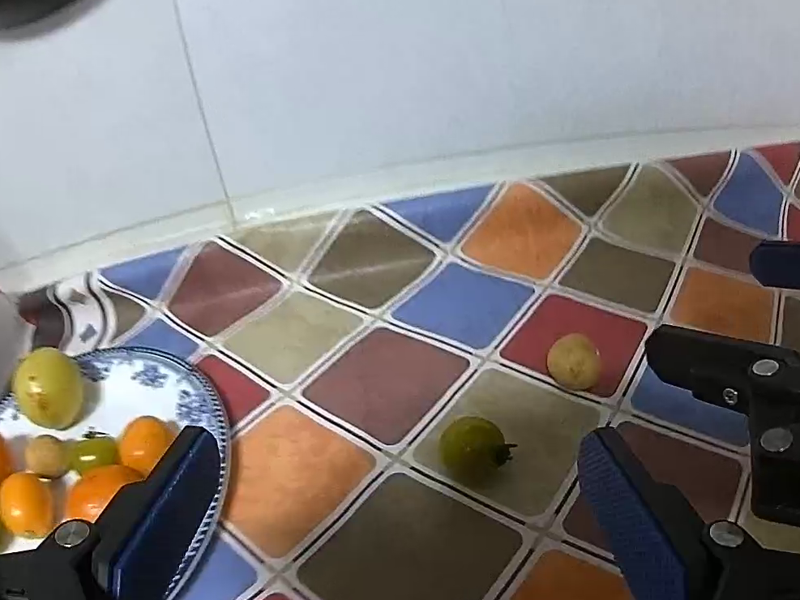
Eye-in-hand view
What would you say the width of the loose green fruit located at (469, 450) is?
2.9 centimetres

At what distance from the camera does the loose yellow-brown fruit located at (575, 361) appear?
22.7 centimetres

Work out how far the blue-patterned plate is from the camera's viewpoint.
25.3 centimetres

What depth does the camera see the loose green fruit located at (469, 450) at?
19.5 centimetres

